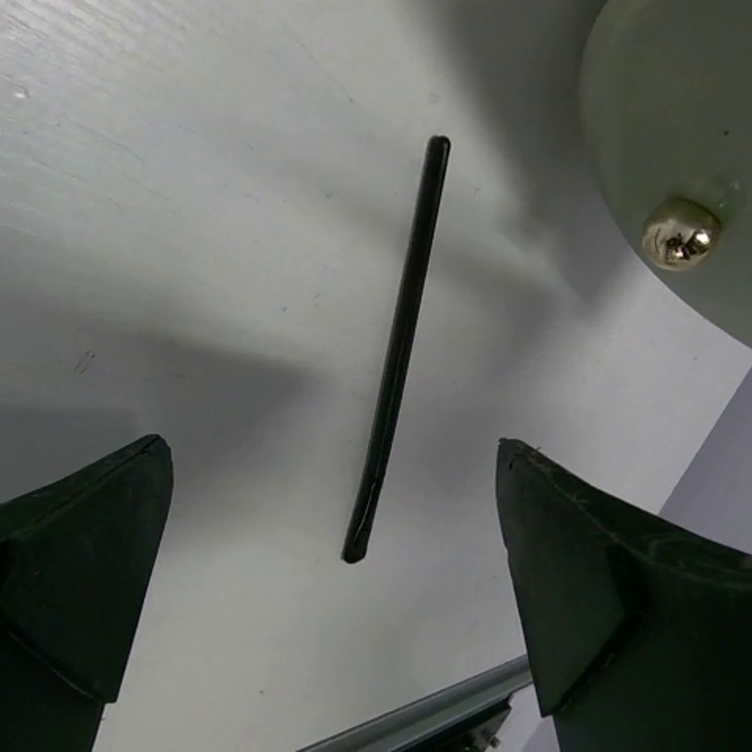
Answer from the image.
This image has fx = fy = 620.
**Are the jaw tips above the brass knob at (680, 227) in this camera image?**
No.

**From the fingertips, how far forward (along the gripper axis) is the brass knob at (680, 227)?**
Estimated 79 millimetres.

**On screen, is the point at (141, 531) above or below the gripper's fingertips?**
The point at (141, 531) appears below the gripper's fingertips in the image.

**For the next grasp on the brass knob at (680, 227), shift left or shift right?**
I'm going with right.

